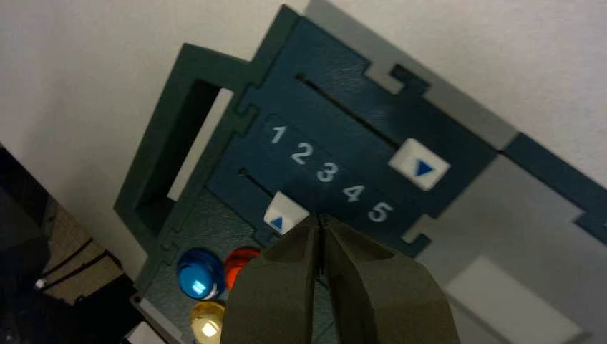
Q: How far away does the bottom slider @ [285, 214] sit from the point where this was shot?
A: around 0.147 metres
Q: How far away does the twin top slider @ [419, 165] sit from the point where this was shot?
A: around 0.115 metres
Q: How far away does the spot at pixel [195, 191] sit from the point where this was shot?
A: around 0.169 metres
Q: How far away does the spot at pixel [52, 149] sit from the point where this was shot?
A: around 0.327 metres
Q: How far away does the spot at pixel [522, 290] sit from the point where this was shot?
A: around 0.129 metres
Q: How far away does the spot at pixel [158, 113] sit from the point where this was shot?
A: around 0.166 metres
